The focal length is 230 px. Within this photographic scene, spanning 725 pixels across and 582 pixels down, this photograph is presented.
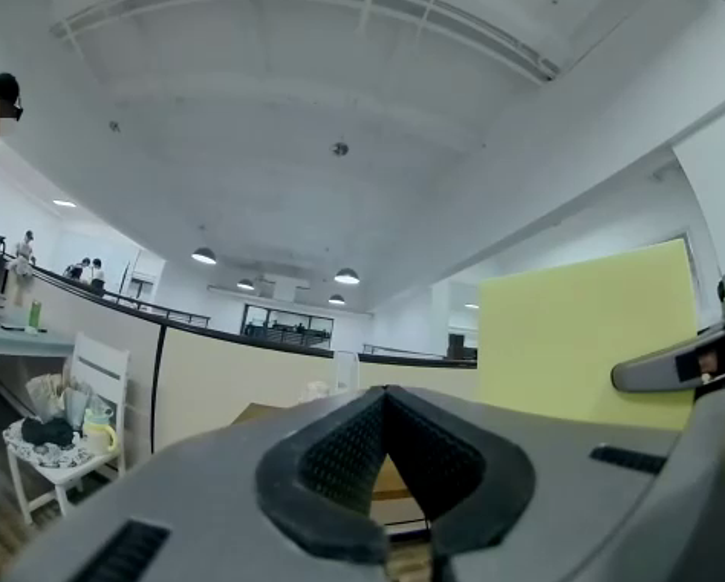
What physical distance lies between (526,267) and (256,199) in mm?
4798

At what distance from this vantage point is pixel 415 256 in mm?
3763

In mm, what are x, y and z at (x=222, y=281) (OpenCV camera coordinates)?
(-4314, -240, 6612)

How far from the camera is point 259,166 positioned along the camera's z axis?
3.07 meters

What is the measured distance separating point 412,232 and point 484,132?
209.0cm

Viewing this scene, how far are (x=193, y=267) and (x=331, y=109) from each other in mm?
6350

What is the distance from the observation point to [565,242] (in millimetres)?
2401

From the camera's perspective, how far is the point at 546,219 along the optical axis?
1.41 m

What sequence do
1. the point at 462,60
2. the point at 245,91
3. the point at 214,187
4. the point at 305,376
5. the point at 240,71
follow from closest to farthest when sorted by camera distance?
the point at 305,376 → the point at 462,60 → the point at 240,71 → the point at 245,91 → the point at 214,187

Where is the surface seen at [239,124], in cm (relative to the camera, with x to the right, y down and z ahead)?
(-164.5, -210.1, 238.3)

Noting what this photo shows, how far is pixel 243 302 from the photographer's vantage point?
6393 millimetres

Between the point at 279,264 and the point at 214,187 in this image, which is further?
the point at 279,264

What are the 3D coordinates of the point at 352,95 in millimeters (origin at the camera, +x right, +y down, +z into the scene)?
(-144, -2093, 1993)

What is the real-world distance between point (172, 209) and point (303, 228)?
3.02 meters

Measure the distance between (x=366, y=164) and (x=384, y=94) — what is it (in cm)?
102.3

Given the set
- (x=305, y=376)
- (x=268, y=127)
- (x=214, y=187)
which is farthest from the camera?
(x=214, y=187)

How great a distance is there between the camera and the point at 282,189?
352.0 centimetres

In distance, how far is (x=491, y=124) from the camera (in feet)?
6.58

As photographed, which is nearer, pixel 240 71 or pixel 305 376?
pixel 305 376

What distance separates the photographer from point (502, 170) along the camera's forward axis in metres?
1.84

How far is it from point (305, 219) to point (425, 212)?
90.02 inches

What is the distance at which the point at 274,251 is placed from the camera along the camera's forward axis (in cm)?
561.8

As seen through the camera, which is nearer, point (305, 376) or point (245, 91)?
point (305, 376)
